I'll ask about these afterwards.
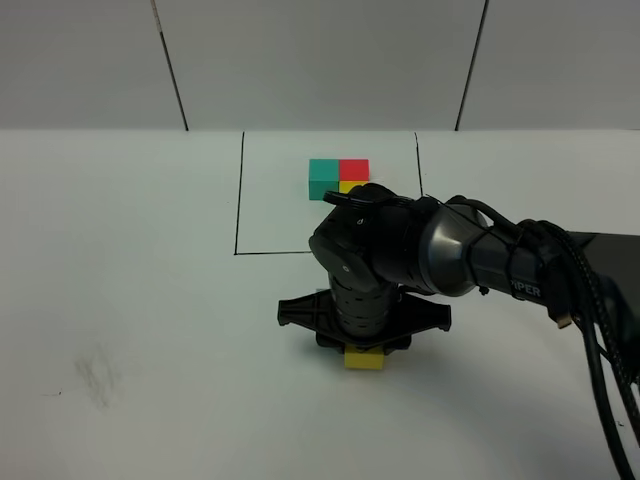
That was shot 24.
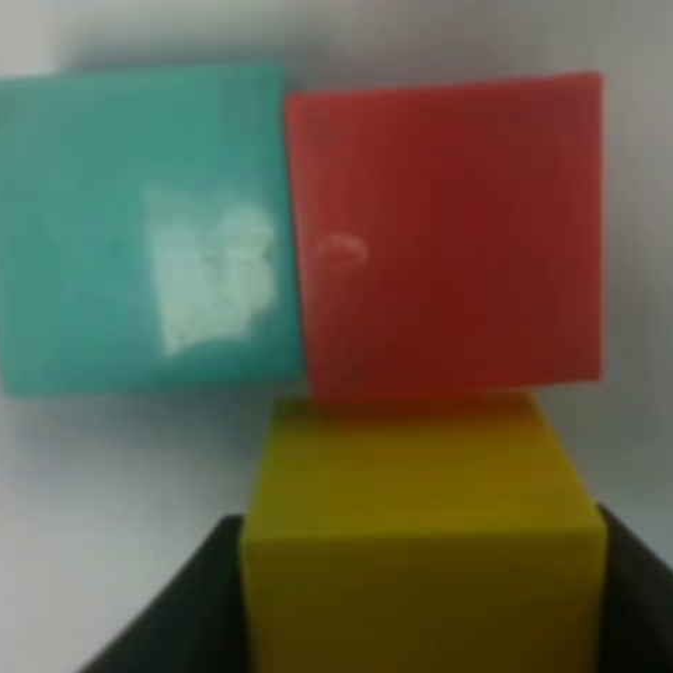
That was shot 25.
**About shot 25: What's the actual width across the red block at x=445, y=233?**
About 3.8 centimeters

